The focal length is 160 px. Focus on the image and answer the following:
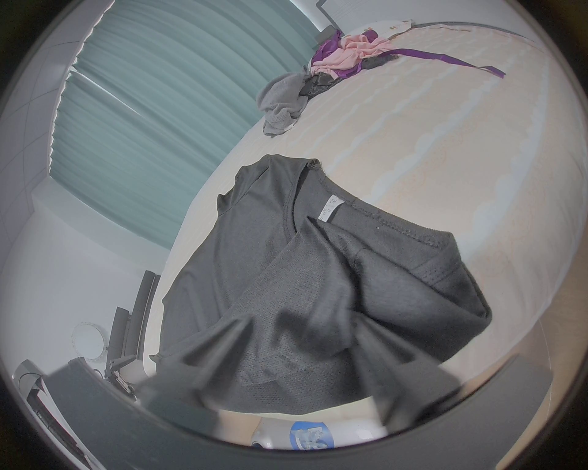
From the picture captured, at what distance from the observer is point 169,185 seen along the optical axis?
156.2cm

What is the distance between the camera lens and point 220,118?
1238 millimetres

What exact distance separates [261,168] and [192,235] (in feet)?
1.36

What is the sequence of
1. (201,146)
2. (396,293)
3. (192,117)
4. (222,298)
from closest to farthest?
(396,293), (222,298), (192,117), (201,146)

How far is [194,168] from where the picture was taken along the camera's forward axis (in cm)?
152.0

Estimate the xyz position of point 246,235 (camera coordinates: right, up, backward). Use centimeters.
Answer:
(-7.0, 0.0, -22.8)

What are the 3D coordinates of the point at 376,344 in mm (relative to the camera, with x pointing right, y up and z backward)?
(42, -55, -65)

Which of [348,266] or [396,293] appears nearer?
[396,293]

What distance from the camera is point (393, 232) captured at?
9.6 centimetres

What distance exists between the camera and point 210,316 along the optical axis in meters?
0.20

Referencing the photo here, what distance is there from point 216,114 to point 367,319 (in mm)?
1821

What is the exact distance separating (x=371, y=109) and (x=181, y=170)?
1.98 m

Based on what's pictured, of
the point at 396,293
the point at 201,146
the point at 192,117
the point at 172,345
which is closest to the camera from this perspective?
the point at 396,293

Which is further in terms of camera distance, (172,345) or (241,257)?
(172,345)

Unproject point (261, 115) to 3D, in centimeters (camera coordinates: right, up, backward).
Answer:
(-31.6, 117.2, -132.2)

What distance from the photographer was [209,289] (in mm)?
234

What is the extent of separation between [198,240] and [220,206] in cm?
15.2

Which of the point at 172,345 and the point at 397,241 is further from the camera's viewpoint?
the point at 172,345

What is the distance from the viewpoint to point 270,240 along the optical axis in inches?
7.15

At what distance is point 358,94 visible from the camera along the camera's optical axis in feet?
0.74

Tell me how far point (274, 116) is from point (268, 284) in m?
0.39

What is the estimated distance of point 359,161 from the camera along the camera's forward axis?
150mm

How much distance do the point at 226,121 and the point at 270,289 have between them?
5.725ft
